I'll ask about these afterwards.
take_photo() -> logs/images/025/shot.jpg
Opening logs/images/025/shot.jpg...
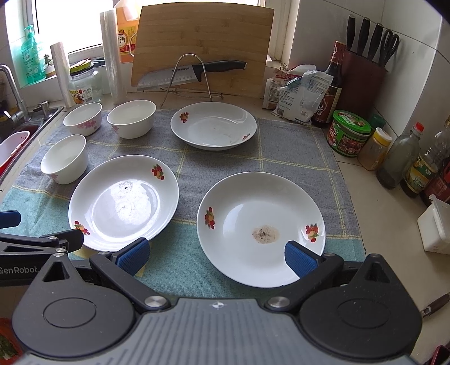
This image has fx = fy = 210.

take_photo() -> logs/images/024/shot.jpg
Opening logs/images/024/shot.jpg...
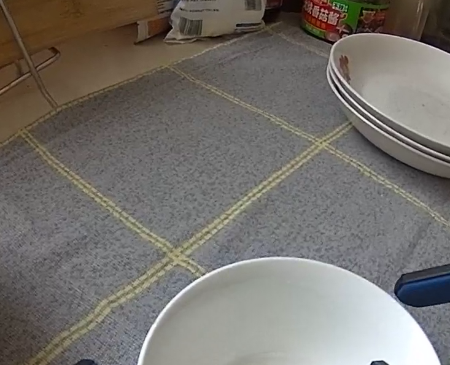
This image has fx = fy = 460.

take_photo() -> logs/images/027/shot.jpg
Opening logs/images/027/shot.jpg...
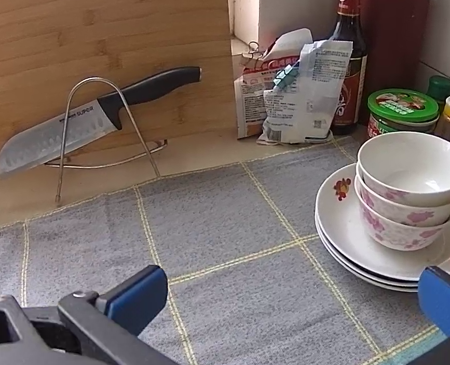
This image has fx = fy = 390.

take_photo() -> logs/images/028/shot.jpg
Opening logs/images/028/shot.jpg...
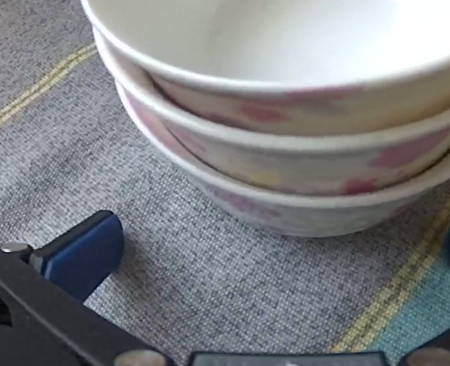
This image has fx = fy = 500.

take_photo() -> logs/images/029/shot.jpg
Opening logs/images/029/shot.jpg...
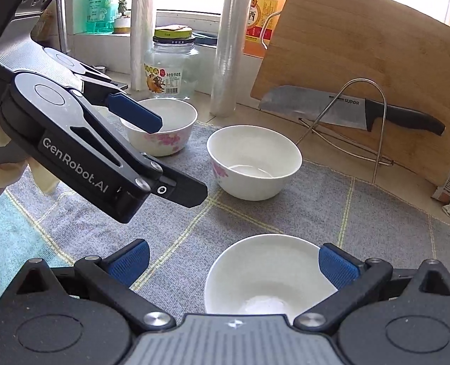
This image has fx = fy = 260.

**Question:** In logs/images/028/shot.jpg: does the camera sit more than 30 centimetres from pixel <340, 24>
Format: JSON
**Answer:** {"value": false}

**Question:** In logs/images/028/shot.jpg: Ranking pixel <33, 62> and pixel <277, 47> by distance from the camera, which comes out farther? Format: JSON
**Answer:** {"value": "pixel <33, 62>"}

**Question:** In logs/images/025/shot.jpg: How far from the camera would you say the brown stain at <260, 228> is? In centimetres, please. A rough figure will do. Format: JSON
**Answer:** {"value_cm": 30}

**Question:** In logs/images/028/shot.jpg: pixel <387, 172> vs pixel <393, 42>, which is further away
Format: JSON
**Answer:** {"value": "pixel <393, 42>"}

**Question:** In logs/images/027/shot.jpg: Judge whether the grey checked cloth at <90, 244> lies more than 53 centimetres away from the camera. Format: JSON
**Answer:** {"value": false}

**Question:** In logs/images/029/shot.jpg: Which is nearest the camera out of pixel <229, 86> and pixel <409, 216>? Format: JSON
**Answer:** {"value": "pixel <409, 216>"}

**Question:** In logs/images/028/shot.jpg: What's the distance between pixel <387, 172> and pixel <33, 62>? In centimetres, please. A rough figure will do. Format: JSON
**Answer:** {"value_cm": 17}

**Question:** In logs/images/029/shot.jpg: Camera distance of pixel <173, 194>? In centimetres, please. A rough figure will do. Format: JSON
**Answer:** {"value_cm": 15}

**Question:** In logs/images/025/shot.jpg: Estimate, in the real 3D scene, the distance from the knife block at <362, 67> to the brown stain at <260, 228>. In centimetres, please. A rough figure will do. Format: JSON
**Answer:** {"value_cm": 47}

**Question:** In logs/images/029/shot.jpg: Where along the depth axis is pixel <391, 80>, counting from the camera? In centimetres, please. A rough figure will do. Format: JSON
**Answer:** {"value_cm": 32}

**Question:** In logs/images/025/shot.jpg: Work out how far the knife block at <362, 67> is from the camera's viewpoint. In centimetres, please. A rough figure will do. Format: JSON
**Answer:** {"value_cm": 36}

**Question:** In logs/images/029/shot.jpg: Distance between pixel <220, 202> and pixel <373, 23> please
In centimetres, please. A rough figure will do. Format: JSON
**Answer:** {"value_cm": 36}

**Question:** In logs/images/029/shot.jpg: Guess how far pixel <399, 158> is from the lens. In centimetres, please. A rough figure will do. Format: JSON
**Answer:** {"value_cm": 33}

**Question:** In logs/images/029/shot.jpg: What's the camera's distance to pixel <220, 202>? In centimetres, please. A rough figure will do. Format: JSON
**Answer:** {"value_cm": 31}

